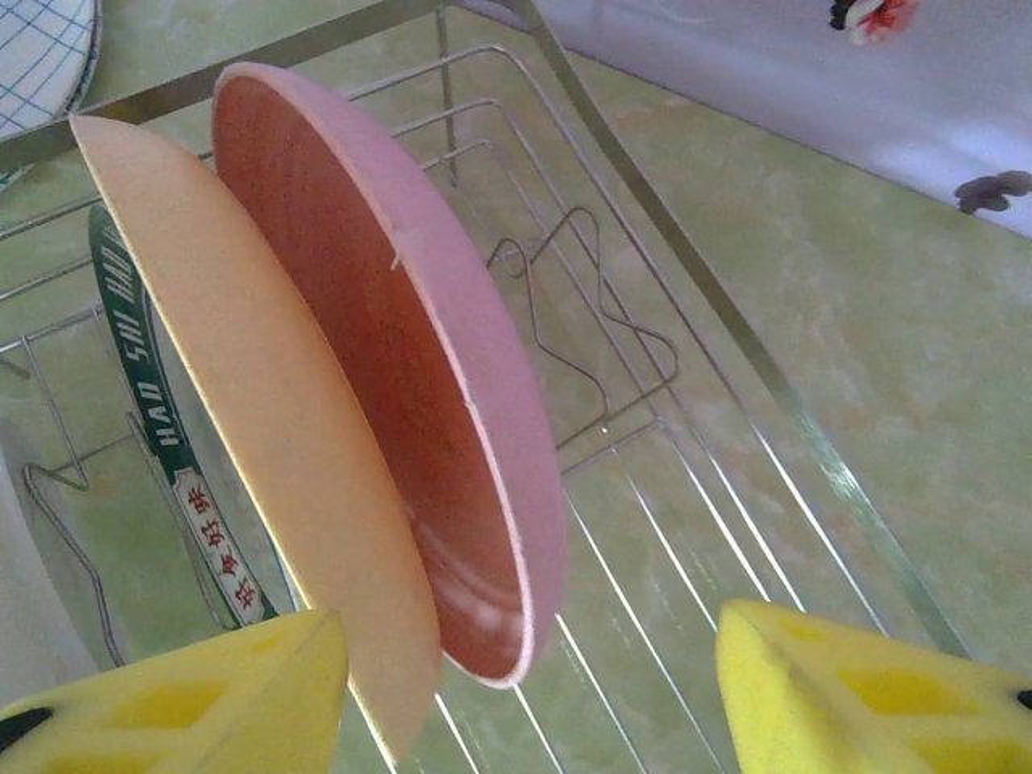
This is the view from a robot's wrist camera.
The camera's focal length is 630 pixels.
camera to the green-rimmed plate distance pls
26.9 cm

